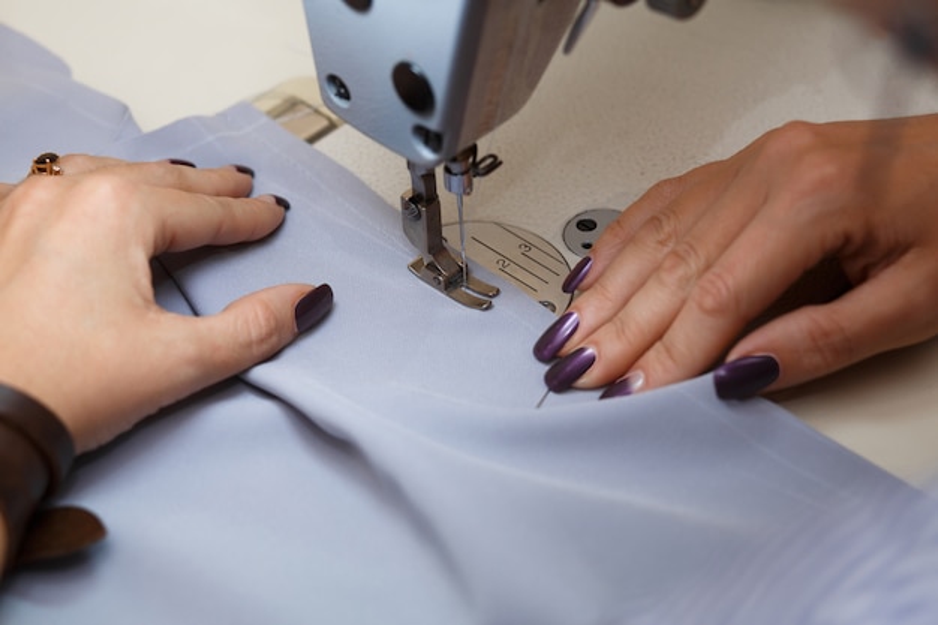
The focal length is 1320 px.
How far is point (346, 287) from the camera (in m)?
0.310
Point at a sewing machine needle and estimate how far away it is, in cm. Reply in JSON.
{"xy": [462, 237], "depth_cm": 31.1}
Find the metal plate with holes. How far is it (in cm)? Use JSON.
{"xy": [517, 260], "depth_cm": 33.3}
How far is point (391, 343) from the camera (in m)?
0.298
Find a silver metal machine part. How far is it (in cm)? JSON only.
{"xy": [436, 246], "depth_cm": 31.3}
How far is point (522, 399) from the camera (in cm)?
29.1
